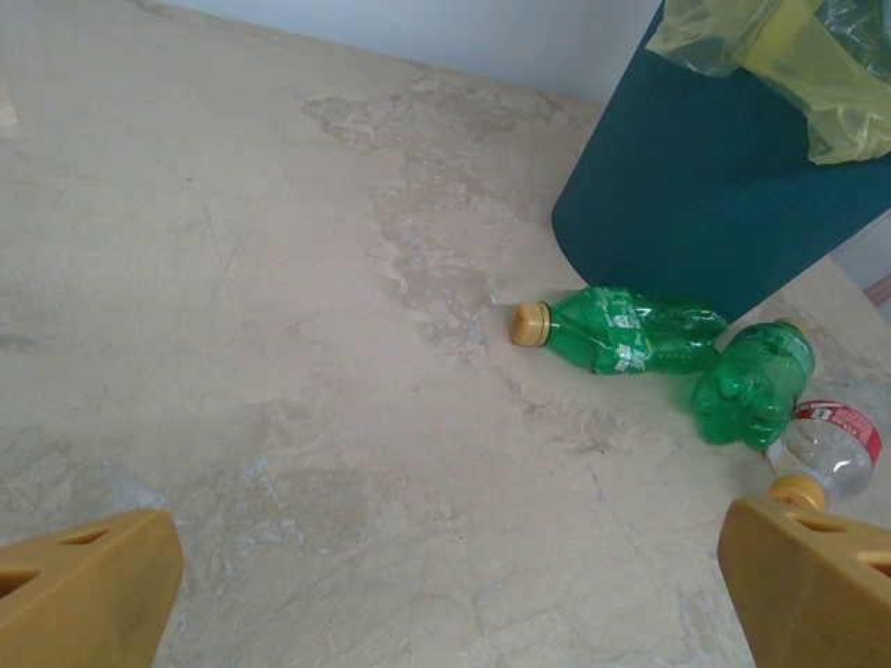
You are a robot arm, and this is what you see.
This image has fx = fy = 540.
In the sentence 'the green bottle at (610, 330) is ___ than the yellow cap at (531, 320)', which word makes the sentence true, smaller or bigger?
Bigger
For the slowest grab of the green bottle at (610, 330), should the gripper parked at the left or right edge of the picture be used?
Left
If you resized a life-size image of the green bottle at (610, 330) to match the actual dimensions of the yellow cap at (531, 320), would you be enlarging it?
No
